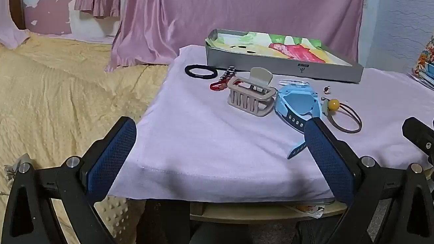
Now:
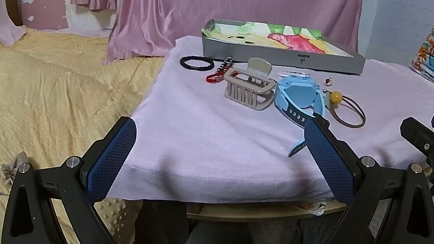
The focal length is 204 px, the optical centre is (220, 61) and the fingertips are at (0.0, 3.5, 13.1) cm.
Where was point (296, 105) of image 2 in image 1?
[295, 112]
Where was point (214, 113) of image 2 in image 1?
[218, 118]
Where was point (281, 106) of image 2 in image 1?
[280, 112]
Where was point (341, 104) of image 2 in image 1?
[339, 111]
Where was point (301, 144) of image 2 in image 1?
[300, 146]
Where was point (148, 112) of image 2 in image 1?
[155, 117]
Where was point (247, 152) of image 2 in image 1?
[248, 153]
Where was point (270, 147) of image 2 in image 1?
[270, 149]
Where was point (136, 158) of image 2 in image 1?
[144, 159]
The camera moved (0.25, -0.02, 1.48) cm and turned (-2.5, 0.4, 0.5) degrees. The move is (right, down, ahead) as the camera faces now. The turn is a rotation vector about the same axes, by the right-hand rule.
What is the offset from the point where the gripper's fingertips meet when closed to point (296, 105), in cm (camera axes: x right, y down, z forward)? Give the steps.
Match in image 1: (295, 112)
Lens distortion: small
Corrected for the turn = (295, 112) rotated by (2.5, -0.4, -0.5) degrees = (293, 102)
Parallax in x = 293 − 296 = -3 px, too small to triangulate
Depth by eye ≈ 20.2 cm
Right of the camera ≈ 8.0 cm
Down from the camera ≈ 4.7 cm
From the fingertips = (right, down, depth) − fingertips = (8.0, 4.7, 20.2) − (0.0, 3.5, 13.1) = (8.0, 1.2, 7.1) cm
Would closing now pinch that exact spot? no
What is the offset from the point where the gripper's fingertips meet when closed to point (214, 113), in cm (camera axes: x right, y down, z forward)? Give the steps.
Match in image 1: (218, 118)
Lens distortion: small
Corrected for the turn = (218, 118) rotated by (2.5, -0.4, -0.5) degrees = (217, 109)
Parallax in y = 109 − 113 = -4 px, too small to triangulate
Depth by eye ≈ 21.1 cm
Right of the camera ≈ -0.7 cm
Down from the camera ≈ 5.6 cm
From the fingertips = (right, down, depth) − fingertips = (-0.7, 5.6, 21.1) − (0.0, 3.5, 13.1) = (-0.7, 2.1, 8.0) cm
Would closing now pinch that exact spot? no
